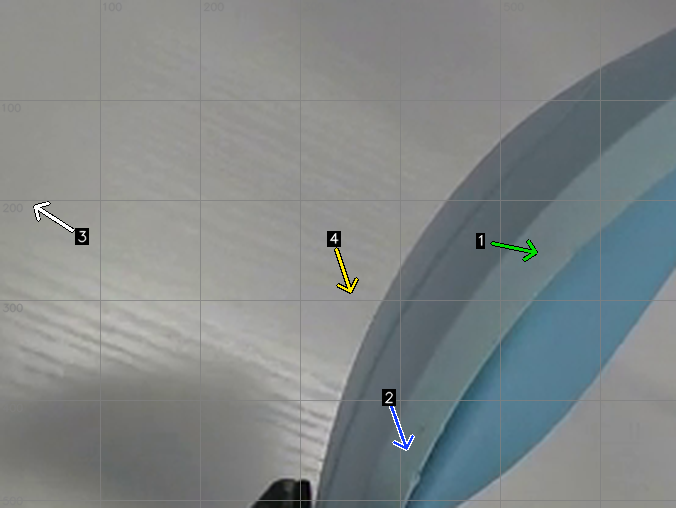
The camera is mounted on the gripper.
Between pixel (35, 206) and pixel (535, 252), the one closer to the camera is pixel (535, 252).
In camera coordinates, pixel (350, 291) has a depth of 330 mm.
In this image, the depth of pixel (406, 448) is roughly 106 mm.
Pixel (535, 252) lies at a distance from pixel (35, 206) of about 211 mm.
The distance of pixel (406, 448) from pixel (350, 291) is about 223 mm.
